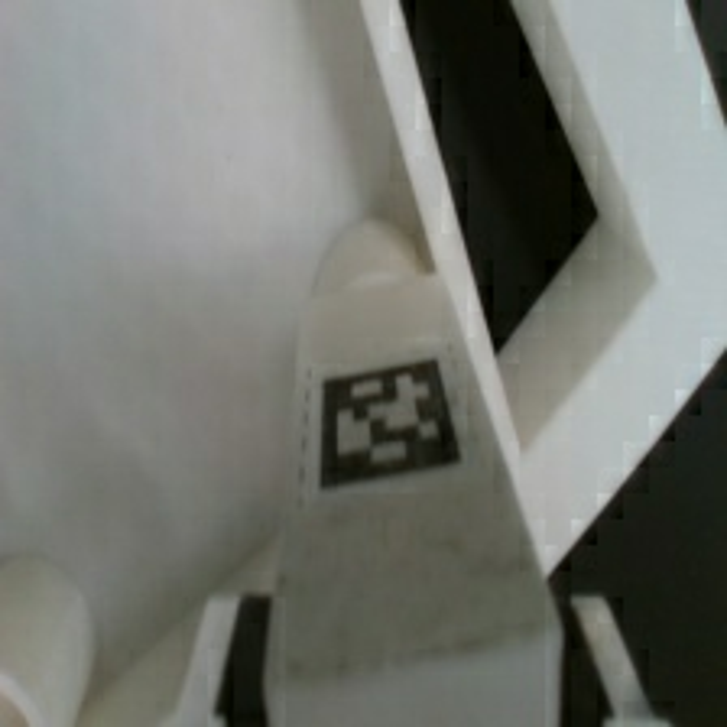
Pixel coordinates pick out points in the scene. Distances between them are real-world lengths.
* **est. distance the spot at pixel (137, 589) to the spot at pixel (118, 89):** 8.3 cm
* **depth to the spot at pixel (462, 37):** 12.5 cm
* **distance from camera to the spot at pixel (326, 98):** 12.7 cm
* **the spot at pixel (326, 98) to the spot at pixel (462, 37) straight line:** 3.4 cm
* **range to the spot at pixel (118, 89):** 12.5 cm
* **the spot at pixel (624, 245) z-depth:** 12.3 cm
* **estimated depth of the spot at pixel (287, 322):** 14.0 cm
